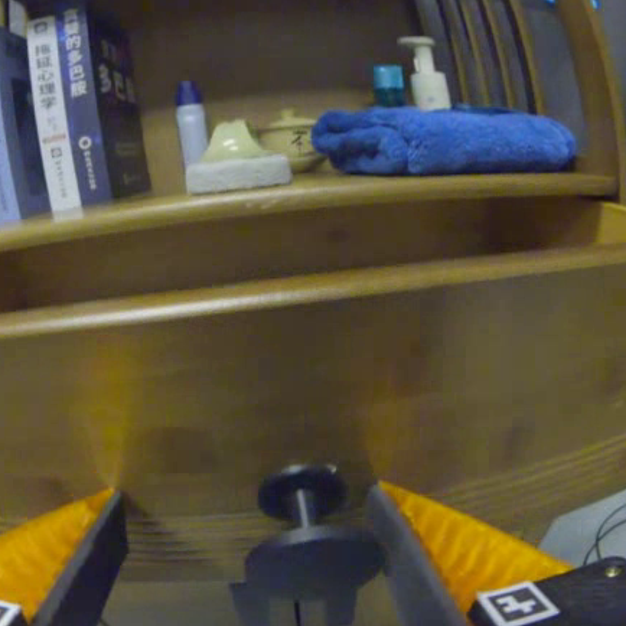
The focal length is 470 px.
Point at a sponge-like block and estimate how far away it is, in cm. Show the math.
Position in the image: (212, 175)
Opposite edges: (186, 179), (291, 167)
Size in the image = √((291 - 186)² + (179 - 167)²) = 106 px
Actual size ≈ 7.1 cm
Distance from the camera = focal length · actual size / size in the image = 470 · 7.1 / 106 = 31.5 cm
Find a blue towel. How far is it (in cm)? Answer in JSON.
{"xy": [404, 139], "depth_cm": 27.3}
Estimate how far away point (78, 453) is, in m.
0.137
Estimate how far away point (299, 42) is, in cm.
52.0
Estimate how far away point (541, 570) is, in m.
0.077
